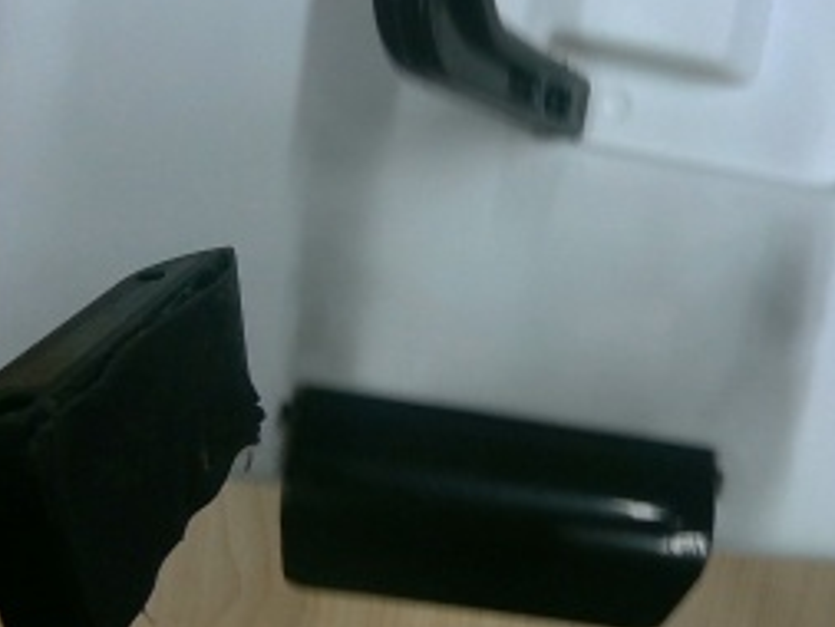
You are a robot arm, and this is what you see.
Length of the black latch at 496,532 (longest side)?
I'd say 7.1 centimeters.

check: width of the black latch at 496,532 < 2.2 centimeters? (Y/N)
N.

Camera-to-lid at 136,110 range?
12.4 centimeters.

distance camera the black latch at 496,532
It's about 11.8 centimeters away.

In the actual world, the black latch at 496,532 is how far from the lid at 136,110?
Close to 9.5 centimeters.

